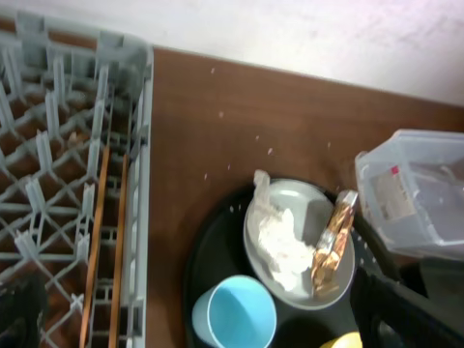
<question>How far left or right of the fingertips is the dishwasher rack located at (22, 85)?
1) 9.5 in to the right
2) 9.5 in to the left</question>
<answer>2) 9.5 in to the left</answer>
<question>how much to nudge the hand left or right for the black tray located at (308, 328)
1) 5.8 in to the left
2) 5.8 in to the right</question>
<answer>2) 5.8 in to the right</answer>
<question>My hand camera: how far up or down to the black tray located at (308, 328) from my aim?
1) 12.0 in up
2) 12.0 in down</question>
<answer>2) 12.0 in down</answer>
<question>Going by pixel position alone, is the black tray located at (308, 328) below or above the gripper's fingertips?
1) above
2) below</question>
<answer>2) below</answer>
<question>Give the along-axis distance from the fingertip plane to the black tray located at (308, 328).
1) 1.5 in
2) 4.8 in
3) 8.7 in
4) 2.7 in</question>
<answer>3) 8.7 in</answer>
